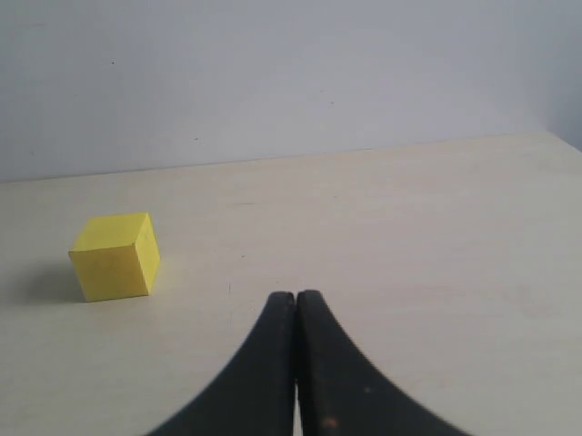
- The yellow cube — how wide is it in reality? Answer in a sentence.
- Measured across, the yellow cube comes to 8.0 centimeters.
